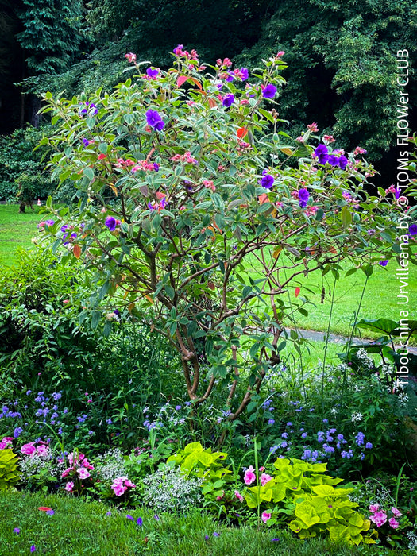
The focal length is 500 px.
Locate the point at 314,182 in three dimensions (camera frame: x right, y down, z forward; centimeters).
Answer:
(50, -45, 235)

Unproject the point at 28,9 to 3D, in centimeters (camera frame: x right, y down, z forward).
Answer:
(-714, -1067, 1986)

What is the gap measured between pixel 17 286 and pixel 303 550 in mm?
2289

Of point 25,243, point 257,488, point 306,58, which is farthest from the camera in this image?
point 306,58

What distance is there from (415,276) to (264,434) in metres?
6.76

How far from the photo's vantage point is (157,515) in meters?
2.06

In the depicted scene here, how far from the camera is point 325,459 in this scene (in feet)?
7.81

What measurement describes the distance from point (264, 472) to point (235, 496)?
194mm

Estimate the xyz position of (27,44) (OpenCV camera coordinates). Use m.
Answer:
(-7.22, -9.30, 19.91)

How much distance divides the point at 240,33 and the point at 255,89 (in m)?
14.2

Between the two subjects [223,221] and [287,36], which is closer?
[223,221]

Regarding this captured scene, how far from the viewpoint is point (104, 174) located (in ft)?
7.72

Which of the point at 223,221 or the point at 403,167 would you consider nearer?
the point at 223,221

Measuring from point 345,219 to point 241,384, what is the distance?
1372 mm

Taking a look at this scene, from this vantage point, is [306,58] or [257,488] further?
[306,58]

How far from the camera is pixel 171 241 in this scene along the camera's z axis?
2.29m

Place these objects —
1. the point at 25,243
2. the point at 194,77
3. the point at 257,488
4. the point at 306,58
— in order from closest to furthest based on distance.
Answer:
1. the point at 257,488
2. the point at 194,77
3. the point at 25,243
4. the point at 306,58

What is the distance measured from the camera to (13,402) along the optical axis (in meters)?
3.06

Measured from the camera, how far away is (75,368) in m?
3.10

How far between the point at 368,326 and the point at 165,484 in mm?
1613

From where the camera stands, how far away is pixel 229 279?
3260 mm

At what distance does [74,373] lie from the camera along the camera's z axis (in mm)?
3070

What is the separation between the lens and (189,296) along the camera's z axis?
2.92 meters
